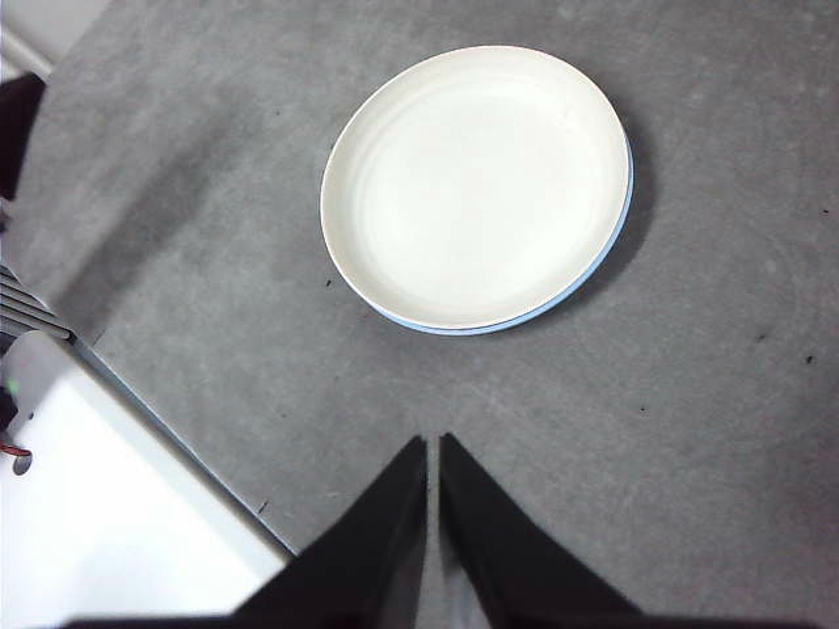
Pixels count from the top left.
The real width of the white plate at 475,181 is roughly 20.0 cm.
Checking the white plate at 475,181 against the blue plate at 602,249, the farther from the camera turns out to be the white plate.
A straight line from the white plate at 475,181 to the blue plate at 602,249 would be 11.1 cm long.
